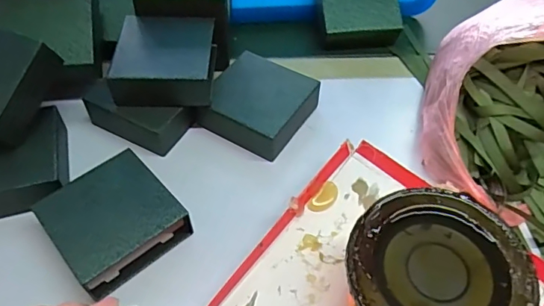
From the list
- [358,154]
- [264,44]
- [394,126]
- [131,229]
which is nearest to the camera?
[131,229]

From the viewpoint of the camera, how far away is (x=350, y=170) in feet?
1.366

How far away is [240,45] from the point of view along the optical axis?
1.883ft

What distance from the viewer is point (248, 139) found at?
1.432 ft

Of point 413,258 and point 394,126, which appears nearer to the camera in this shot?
point 413,258

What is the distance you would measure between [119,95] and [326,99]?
20.8 cm

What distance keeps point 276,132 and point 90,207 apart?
0.561ft

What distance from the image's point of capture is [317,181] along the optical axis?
0.395 m

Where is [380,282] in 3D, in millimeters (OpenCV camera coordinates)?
(69, 82, 293)

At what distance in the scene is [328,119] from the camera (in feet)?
1.606

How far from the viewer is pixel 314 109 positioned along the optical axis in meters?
0.488

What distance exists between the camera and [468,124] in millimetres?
439

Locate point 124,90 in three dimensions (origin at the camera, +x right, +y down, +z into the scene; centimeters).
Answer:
(-13.7, -5.8, 43.2)

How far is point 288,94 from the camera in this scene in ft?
1.518

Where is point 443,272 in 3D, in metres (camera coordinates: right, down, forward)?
(0.111, 0.077, 0.301)

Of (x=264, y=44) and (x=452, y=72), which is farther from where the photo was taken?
(x=264, y=44)

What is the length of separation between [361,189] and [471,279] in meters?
0.131

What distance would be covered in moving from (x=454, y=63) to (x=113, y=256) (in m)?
0.350

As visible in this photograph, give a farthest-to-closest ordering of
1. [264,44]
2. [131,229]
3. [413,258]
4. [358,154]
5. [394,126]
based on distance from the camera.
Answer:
1. [264,44]
2. [394,126]
3. [358,154]
4. [131,229]
5. [413,258]

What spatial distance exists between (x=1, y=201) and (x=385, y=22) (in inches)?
17.09

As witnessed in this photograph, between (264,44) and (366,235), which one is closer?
(366,235)

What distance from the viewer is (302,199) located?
38.7 cm

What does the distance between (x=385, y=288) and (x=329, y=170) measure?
13.4 centimetres
